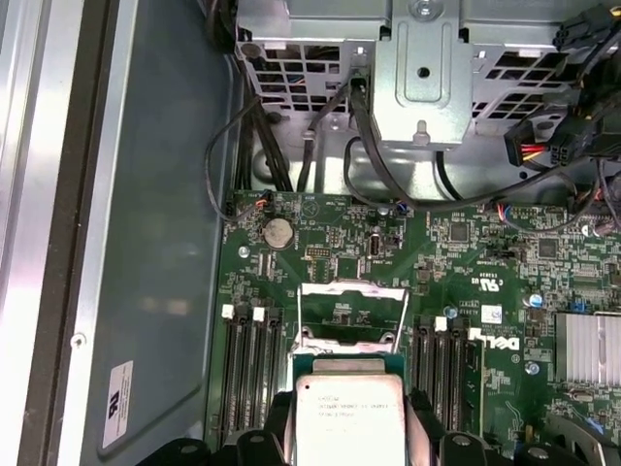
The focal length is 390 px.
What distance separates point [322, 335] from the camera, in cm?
approximately 25.8 cm

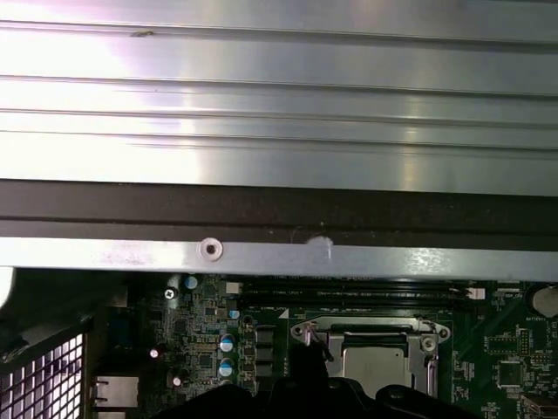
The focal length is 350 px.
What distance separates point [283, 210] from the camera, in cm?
approximately 7.2 cm

